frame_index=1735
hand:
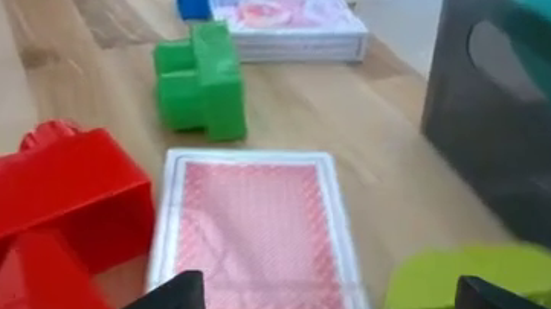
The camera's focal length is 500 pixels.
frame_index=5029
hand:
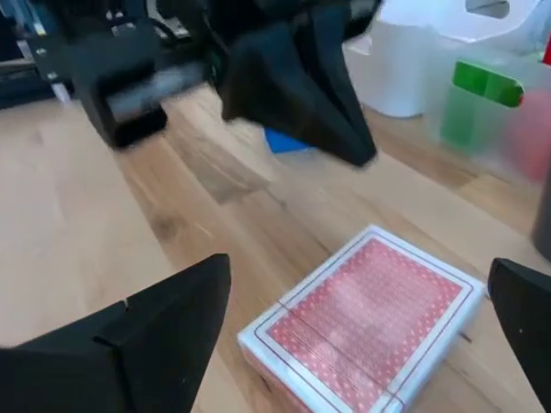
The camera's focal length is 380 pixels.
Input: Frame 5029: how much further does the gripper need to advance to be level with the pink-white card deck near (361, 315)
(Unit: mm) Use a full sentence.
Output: Along the gripper's pointing direction, the pink-white card deck near (361, 315) lies ahead of the fingertips by 36mm.
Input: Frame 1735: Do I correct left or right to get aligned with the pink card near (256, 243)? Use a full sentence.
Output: With respect to the fingers, the pink card near (256, 243) is located on the left.
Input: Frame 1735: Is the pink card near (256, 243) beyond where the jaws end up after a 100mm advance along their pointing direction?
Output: No
